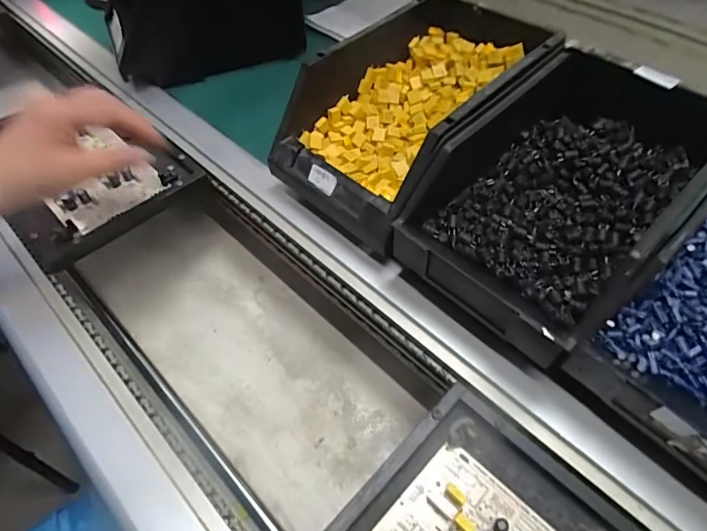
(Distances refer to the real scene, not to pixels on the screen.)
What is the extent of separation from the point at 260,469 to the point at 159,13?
598mm

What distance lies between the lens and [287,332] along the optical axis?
47.1 centimetres

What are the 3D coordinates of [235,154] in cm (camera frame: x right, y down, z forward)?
(-12.8, -12.0, 47.5)

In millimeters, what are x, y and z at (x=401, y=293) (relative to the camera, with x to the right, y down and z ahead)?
(40, 23, 363)

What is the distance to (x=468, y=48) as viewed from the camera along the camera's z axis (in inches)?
17.44

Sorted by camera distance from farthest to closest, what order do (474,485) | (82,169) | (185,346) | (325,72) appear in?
1. (185,346)
2. (325,72)
3. (82,169)
4. (474,485)

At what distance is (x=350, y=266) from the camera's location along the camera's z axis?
38.1 centimetres

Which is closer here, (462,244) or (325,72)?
(462,244)

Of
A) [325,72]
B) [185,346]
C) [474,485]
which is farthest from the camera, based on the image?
[185,346]

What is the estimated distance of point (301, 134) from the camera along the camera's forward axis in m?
0.407

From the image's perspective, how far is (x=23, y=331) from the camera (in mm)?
339

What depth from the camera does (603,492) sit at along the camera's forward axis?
27.1 cm

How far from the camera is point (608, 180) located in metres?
0.352

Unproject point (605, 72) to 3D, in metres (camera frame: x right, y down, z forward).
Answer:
(0.204, -0.156, 0.359)

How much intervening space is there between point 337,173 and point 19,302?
28.6 centimetres

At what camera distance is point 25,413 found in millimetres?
1054

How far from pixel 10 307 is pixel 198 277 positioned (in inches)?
7.63

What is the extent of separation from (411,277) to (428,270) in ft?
0.145

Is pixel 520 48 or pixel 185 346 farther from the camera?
pixel 185 346

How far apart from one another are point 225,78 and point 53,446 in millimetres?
1016

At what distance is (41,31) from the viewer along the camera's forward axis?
2.152ft

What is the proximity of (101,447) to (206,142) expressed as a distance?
0.328 m
